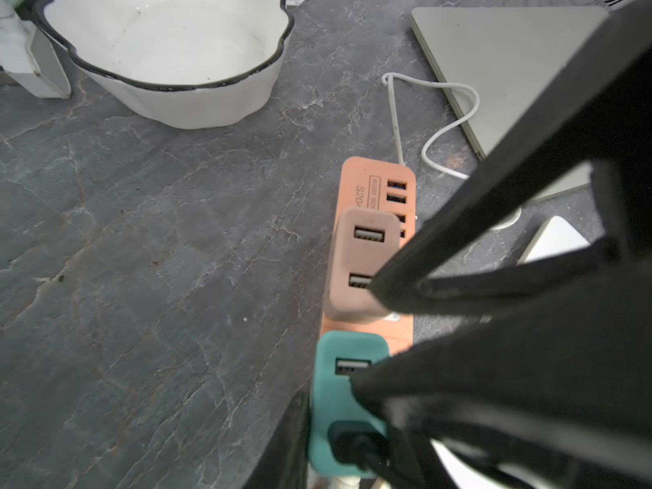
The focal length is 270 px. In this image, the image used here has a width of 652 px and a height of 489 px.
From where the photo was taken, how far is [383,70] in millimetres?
252

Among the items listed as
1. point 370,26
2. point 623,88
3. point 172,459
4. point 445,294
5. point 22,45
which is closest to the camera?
point 623,88

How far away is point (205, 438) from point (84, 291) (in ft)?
0.326

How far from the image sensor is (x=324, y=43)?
0.826 ft

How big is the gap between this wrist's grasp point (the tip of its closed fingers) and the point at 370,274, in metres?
0.043

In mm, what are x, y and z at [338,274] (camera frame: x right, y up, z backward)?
(5, -10, -102)

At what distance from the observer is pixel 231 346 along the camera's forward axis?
0.523 feet

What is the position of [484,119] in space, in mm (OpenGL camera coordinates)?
(141, 104, -234)

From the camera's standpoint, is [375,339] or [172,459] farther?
[172,459]

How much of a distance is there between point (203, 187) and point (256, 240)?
1.95 inches

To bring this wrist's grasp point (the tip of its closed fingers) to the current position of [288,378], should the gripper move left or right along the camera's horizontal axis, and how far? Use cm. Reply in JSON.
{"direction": "left", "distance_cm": 2.8}

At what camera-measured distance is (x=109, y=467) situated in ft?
0.445

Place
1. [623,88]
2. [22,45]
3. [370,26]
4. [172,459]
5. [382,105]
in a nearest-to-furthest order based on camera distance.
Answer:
[623,88] < [172,459] < [22,45] < [382,105] < [370,26]

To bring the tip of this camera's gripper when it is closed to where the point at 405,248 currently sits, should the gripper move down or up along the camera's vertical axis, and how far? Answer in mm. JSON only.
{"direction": "up", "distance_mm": 50}

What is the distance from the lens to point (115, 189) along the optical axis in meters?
0.180

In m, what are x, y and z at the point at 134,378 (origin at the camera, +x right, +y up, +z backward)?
(-0.098, -0.065, -0.149)

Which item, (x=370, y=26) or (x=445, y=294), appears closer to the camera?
(x=445, y=294)

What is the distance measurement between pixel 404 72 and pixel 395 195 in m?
0.154

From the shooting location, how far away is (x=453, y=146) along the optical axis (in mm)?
235

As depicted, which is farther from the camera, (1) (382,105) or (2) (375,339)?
(1) (382,105)

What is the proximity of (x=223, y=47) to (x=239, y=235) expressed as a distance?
5.66 inches

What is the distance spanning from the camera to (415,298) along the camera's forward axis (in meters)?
0.081

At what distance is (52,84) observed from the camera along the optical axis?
0.179 metres

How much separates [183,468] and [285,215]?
0.139m

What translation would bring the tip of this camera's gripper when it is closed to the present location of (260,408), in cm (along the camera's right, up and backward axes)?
(-4.2, -3.2, -5.7)

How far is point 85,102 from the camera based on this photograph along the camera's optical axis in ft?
0.644

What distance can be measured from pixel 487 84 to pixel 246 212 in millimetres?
248
